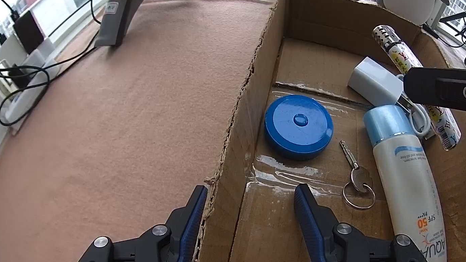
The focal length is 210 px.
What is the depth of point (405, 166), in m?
0.106
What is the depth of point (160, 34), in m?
0.221
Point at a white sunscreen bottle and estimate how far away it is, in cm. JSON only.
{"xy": [405, 172], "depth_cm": 10.4}
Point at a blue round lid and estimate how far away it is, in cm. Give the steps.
Position in the image: (298, 123)
Opposite edges: (264, 127), (333, 127)
Size in pixels = 333 - 264 = 69 px
Physical size ≈ 4.7 cm
Distance = focal length · physical size / size in pixels = 210 · 4.7 / 69 = 14.3 cm
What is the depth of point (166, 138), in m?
0.150
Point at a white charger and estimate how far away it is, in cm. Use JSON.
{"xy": [371, 79], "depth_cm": 14.7}
